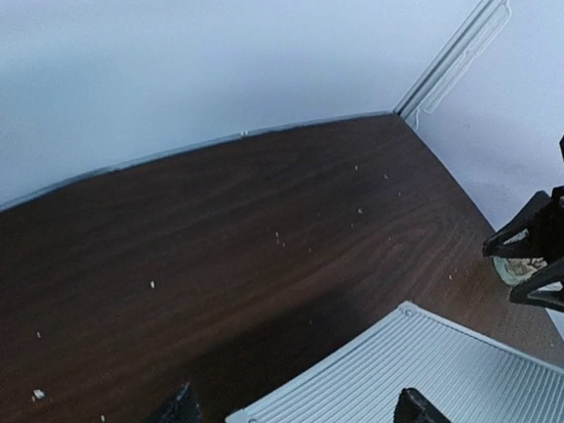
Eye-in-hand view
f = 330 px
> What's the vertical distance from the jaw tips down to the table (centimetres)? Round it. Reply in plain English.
The fingertips are 18 cm off the table.
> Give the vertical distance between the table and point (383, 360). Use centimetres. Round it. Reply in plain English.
Measured up from the table, point (383, 360) is at 7 cm.
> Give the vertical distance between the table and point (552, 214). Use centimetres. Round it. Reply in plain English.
Point (552, 214) is 21 cm above the table.
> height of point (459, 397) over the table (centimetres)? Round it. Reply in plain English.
Measured up from the table, point (459, 397) is at 11 cm.
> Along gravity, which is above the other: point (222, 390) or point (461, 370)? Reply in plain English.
Of point (222, 390) and point (461, 370), point (461, 370) is higher.
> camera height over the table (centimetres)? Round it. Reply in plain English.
The camera is 28 cm above the table.
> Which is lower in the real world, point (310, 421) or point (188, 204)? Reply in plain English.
The one that's lower is point (188, 204).
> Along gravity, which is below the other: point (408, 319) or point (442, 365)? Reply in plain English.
Of point (408, 319) and point (442, 365), point (408, 319) is lower.
